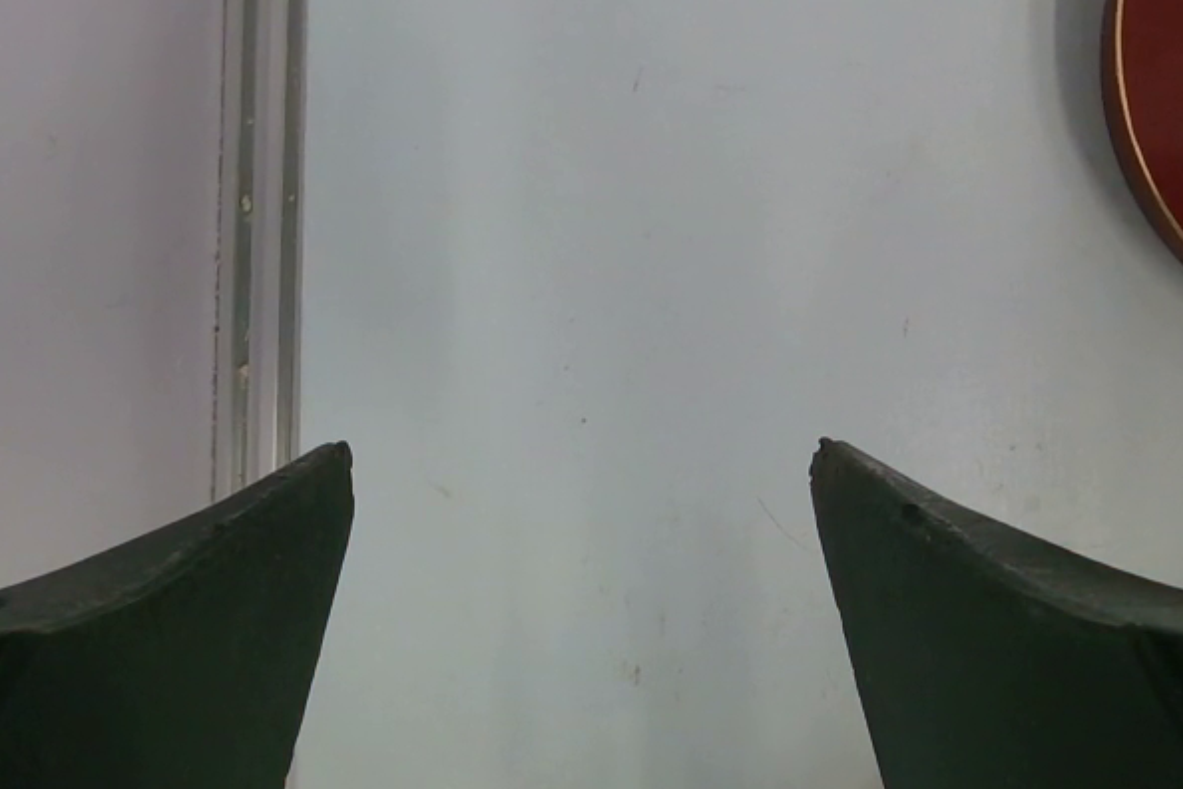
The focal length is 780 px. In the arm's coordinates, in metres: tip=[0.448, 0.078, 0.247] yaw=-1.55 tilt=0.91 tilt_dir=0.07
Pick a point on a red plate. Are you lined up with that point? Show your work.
Red plate: pixel (1164, 42)
Spot straight below the gripper: (622, 415)
Error right in the picture ≈ 0.252 m
Error up in the picture ≈ 0.171 m
Picture right, in the arm's axes = (cos(yaw), sin(yaw)) = (cos(-1.55), sin(-1.55)) = (0.021, -1.000)
Picture up, in the arm's axes = (-sin(yaw), cos(yaw)) = (1.000, 0.021)
Move = error right × picture right + error up × picture up = 0.252 × (0.021, -1.000) + 0.171 × (1.000, 0.021) = (0.176, -0.248) m
Target = tip + move = (0.448, 0.078) + (0.176, -0.248) = (0.624, -0.170) m
Length of the move = √(0.176² + (-0.248)²) = 0.304 m
Lined up (within 0.02 m)? 0.304 ≥ 0.02, so no
